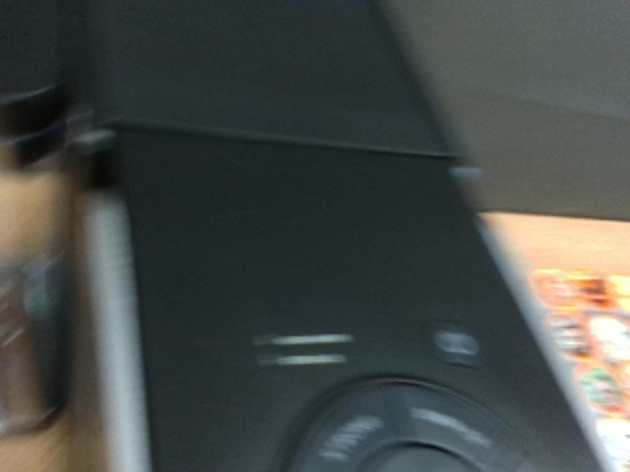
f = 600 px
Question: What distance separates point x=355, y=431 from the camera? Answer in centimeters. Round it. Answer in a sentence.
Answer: The camera is separated from point x=355, y=431 by 13 cm.

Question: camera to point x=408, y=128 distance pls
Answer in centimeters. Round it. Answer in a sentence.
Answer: From the lens, point x=408, y=128 is about 20 cm away.

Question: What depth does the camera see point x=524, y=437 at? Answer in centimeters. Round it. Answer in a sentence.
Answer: Seen from the camera, point x=524, y=437 lies at a depth of 14 cm.

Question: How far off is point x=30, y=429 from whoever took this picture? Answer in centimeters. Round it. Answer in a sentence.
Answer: From the lens, point x=30, y=429 is about 37 cm away.

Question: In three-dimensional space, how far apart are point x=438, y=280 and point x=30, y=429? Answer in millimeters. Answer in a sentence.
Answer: As the crow flies, point x=438, y=280 to point x=30, y=429 is 316 mm.

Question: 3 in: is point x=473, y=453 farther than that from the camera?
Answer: yes

